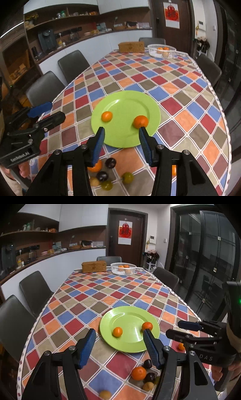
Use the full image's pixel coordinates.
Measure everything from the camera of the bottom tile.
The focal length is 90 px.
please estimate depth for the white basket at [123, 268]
about 76.3 centimetres
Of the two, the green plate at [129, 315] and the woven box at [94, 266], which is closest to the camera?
the green plate
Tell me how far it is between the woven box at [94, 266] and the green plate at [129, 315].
about 70.3 centimetres
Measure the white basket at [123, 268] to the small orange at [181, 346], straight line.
about 72.0 centimetres
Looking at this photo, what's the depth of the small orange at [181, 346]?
about 25.1 centimetres
